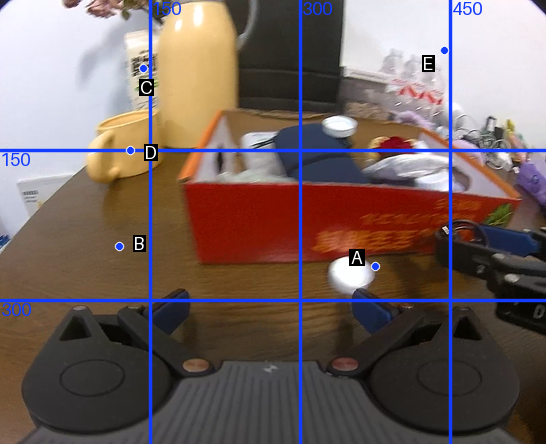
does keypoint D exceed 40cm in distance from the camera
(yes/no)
No.
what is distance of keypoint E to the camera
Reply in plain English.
44.8cm, roughly.
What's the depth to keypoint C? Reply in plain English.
Somewhere near 37.3cm.
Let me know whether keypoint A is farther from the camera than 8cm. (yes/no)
Yes.
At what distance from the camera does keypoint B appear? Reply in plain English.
20.0cm or so.
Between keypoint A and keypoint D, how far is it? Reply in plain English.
I'd say 31.6cm.
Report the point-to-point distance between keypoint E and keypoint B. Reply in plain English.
It's about 83.1cm.
